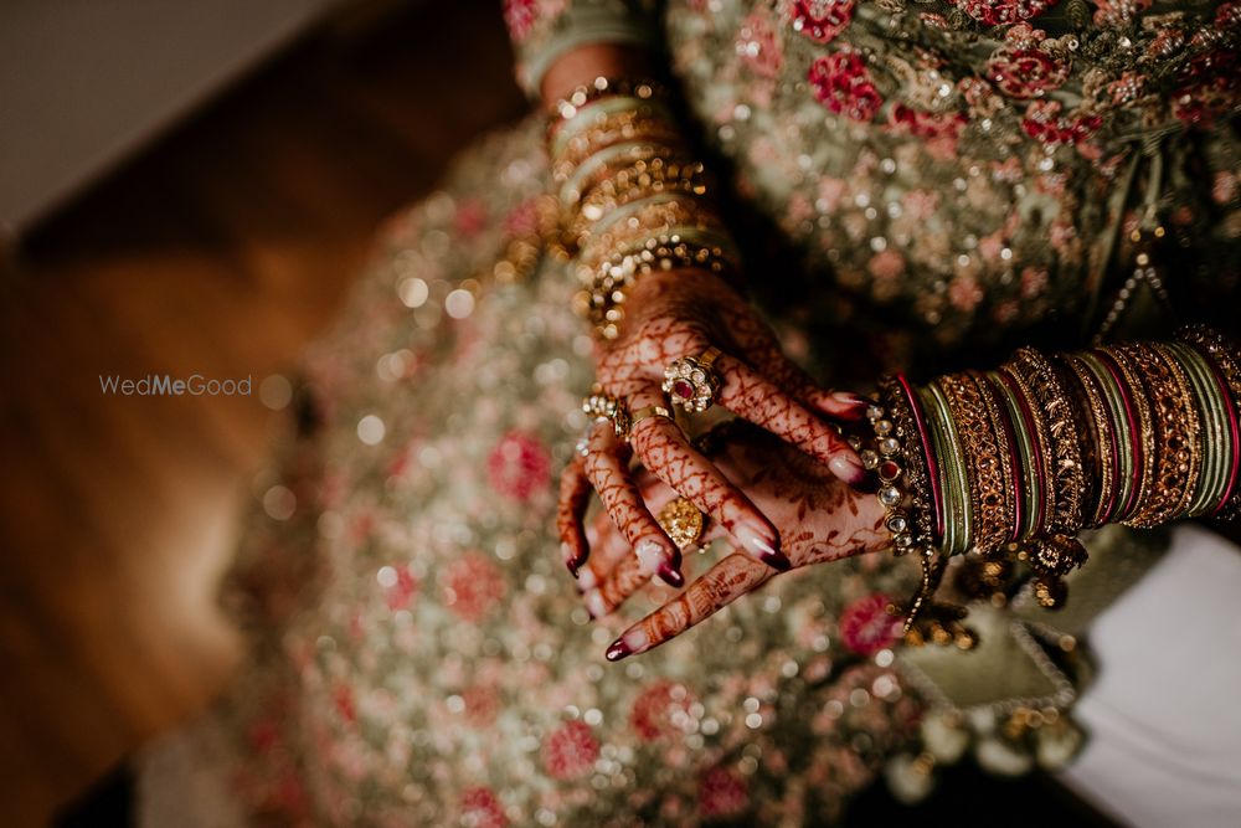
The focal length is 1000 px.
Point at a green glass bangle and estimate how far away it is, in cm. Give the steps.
Pixel: (1141, 430)
Edges: (1122, 350), (1141, 513)
Span in the image = √((1141 − 1122)² + (513 − 350)²) = 164 px
Physical span ≈ 5.8 cm
Depth = focal length × physical span / span in the image = 1000 × 5.8 / 164 = 35.4 cm
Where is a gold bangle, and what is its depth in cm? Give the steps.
Pixel: (1059, 440)
Edges: (1034, 350), (1076, 531)
Span in the image = √((1076 − 1034)² + (531 − 350)²) = 186 px
Physical span ≈ 6.6 cm
Depth = focal length × physical span / span in the image = 1000 × 6.6 / 186 = 35.5 cm
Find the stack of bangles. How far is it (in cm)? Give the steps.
Pixel: (629, 196)
Edges: (604, 77), (617, 335)
Span in the image = √((617 − 604)² + (335 − 77)²) = 258 px
Physical span ≈ 11.2 cm
Depth = focal length × physical span / span in the image = 1000 × 11.2 / 258 = 43.4 cm
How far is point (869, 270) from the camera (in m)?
0.449
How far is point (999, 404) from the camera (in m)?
0.354
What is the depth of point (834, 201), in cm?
43.7
